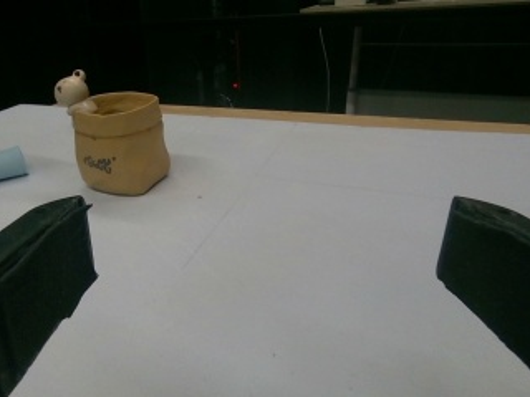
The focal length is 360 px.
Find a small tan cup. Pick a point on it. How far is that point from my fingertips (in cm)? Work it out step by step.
Where the fingertips would meet: at (263, 219), depth ≈ 11.2 cm
Small tan cup: at (120, 133), depth ≈ 29.5 cm
Forward = object depth − fingertip depth = 29.5 − 11.2 = 18.3 cm
Right of the fingertips ≈ -10.3 cm
Down from the fingertips ≈ -6.0 cm
Distance = √(forward² + right² + down²) = √(18.3² + (-10.3)² + (-6.0)²) = 21.8 cm
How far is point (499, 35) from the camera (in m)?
1.341
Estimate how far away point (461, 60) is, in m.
1.427
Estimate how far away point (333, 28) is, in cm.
152.8
